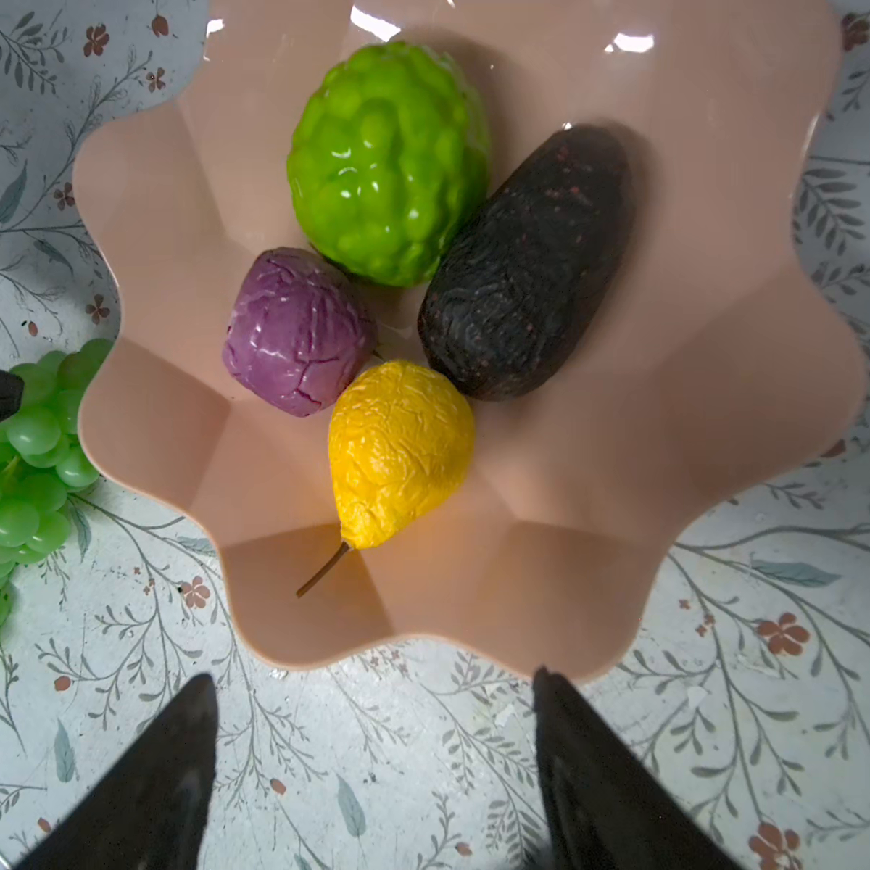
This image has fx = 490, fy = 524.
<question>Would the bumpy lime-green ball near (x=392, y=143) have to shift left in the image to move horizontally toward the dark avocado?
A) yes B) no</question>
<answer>B)</answer>
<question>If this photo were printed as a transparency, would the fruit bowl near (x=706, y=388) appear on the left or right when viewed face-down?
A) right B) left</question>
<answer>B)</answer>
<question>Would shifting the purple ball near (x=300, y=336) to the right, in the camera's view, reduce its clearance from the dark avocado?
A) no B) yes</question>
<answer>B)</answer>
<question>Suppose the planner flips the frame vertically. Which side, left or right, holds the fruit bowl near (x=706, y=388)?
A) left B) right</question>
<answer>B)</answer>
